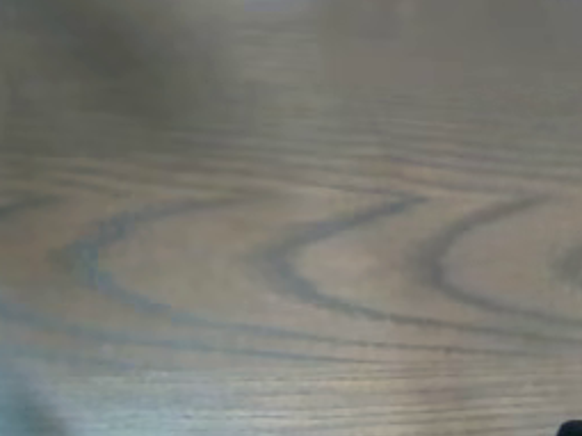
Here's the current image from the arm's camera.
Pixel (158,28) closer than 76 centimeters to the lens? Yep
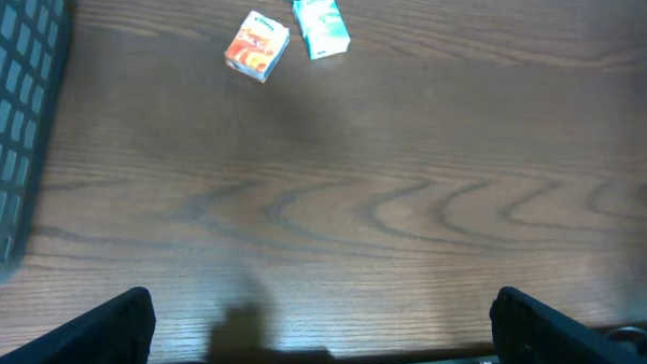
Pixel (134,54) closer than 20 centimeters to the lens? Nope
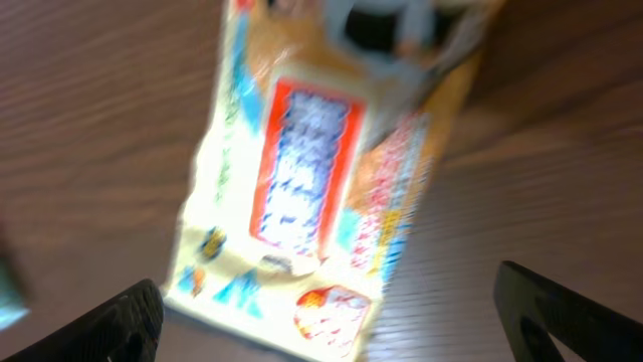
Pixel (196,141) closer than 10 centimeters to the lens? Nope
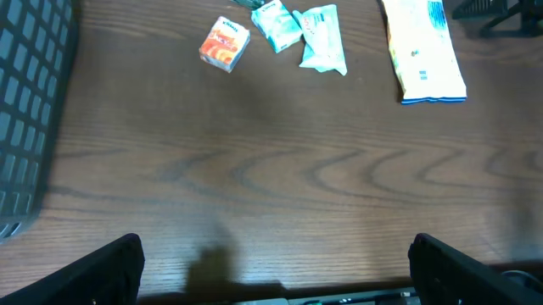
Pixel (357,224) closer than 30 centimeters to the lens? Nope
